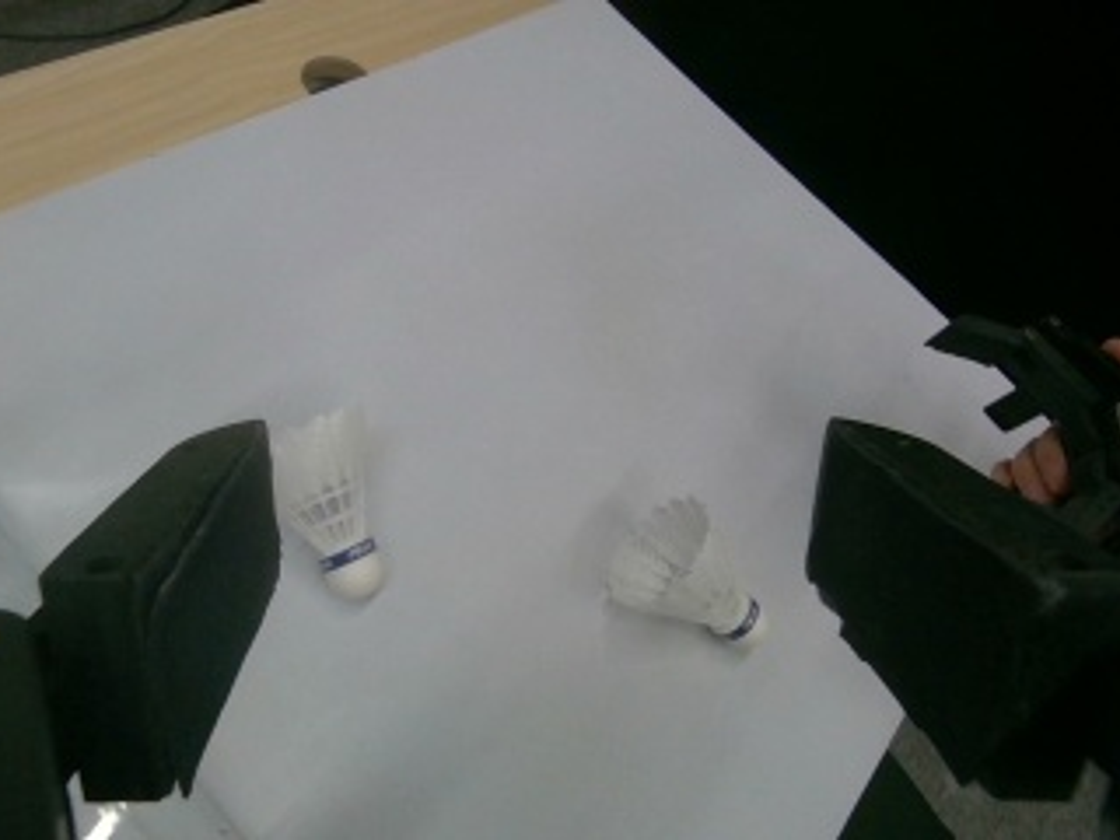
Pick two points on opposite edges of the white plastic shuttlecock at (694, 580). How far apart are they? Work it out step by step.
True size ≈ 4.9 cm
Edges: (639, 611), (727, 562)
Apparent size = √((727 − 639)² + (611 − 562)²) = 101 px
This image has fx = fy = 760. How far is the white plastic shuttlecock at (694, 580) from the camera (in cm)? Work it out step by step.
Depth = focal length × true size / apparent size = 760 × 4.9 / 101 = 36.9 cm
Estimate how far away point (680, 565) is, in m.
0.394
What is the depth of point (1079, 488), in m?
0.356
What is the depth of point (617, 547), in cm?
39.9
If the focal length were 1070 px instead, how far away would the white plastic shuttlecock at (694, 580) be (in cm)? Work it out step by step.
Depth = focal length × true size / apparent size = 1070 × 4.9 / 101 = 51.9 cm
